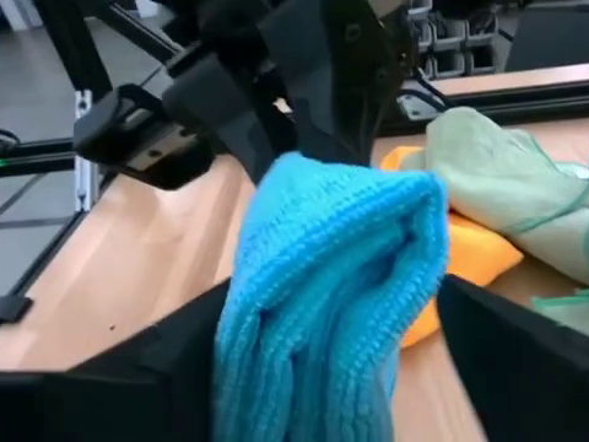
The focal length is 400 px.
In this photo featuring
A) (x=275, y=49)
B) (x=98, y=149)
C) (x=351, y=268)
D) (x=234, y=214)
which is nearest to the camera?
(x=351, y=268)

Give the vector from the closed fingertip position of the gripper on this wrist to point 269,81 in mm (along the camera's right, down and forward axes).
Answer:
(-22, -74, 48)

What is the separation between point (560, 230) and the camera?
263mm

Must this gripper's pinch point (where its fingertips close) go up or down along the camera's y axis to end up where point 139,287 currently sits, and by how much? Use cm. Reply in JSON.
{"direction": "down", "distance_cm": 4.1}

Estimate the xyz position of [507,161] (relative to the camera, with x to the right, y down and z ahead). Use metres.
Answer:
(0.194, -0.054, 0.358)

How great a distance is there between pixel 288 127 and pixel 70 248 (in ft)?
1.178

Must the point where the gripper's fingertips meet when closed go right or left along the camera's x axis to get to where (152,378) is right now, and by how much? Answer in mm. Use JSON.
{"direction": "left", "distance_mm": 33}

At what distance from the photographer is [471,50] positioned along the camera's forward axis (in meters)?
1.930

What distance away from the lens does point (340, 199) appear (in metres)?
0.075

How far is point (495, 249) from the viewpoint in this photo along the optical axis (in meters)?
0.281

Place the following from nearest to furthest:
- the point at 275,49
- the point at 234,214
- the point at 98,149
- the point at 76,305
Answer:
the point at 275,49, the point at 98,149, the point at 76,305, the point at 234,214

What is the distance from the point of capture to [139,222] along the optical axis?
44.2 cm

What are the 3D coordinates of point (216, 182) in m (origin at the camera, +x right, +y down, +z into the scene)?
(-0.095, -0.047, 0.487)

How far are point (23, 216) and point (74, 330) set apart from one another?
7.048 feet

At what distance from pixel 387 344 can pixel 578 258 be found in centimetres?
25.0

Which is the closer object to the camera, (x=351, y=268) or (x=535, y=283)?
(x=351, y=268)

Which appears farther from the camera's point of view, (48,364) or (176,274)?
(176,274)

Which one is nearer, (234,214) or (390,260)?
(390,260)

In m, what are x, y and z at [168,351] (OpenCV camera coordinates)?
(-0.020, 0.021, 0.064)

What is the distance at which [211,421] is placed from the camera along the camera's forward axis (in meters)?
0.078

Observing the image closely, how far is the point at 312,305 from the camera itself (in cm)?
7.5

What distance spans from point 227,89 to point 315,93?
3.2 cm

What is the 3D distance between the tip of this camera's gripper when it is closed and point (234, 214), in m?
0.329

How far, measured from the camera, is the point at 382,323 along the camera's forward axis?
0.248 ft

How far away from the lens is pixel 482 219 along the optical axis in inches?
11.89

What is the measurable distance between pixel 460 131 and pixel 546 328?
319mm

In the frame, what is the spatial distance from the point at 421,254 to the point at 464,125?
323mm
